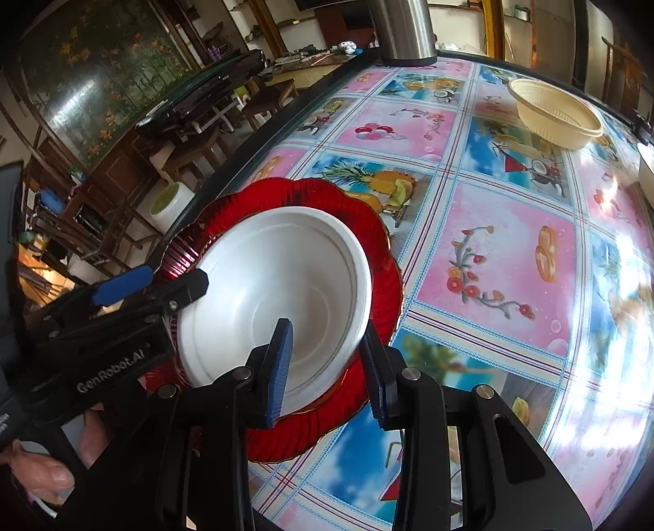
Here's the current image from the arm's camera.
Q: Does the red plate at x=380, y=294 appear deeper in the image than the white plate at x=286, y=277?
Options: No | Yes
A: No
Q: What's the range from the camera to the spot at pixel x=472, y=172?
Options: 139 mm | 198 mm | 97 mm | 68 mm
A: 198 mm
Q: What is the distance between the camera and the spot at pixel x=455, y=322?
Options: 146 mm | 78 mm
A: 146 mm
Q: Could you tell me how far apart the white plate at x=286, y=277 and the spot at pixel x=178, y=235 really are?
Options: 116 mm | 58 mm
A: 116 mm
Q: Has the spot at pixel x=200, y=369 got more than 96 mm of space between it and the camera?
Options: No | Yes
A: Yes
